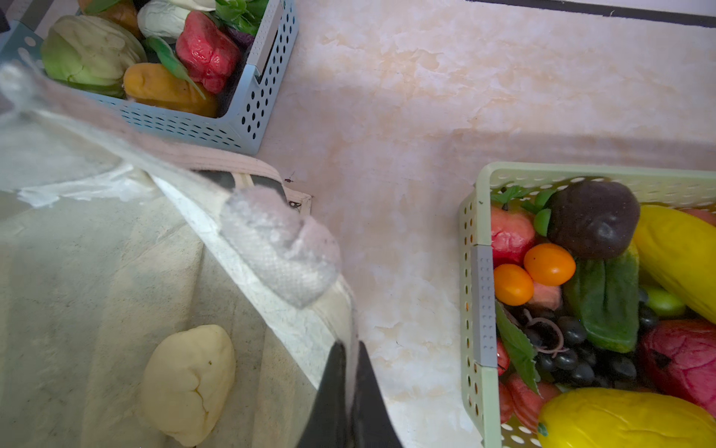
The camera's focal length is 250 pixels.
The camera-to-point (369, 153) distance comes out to 0.306 meters.
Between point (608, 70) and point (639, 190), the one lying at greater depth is point (608, 70).
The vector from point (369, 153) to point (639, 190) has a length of 0.251 meters.
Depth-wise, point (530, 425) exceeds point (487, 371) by 0.028 meters.
